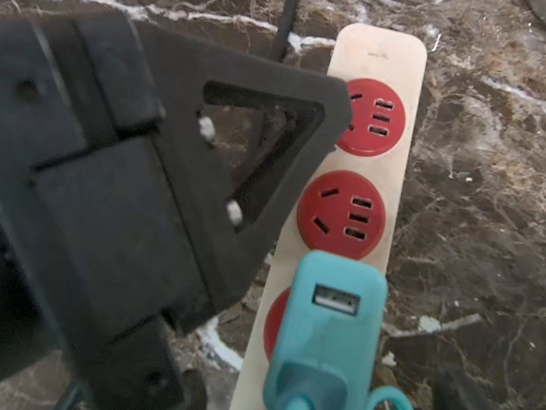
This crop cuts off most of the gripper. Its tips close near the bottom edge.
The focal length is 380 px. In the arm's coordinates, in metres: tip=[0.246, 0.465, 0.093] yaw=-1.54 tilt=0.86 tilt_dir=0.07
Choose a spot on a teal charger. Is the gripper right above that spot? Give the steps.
Teal charger: at (325, 331)
Where the gripper would land: (321, 386)
Gap right in the image ≈ 0.000 m
Gap up in the image ≈ 0.012 m
Image right, in the arm's axes = (cos(yaw), sin(yaw)) = (cos(-1.54), sin(-1.54)) = (0.031, -1.000)
Image up, in the arm's axes = (-sin(yaw), cos(yaw)) = (1.000, 0.031)
Move = gap right * image right + gap up * image up = 0.000 * (0.031, -1.000) + 0.012 * (1.000, 0.031) = (0.012, 0.000) m
Goal = tip + move = (0.246, 0.465) + (0.012, 0.000) = (0.258, 0.465) m
Length of the move = sqrt(0.012^2 + 0.000^2) = 0.012 m
Lined up (within 0.02 m)? 0.012 < 0.02, so yes
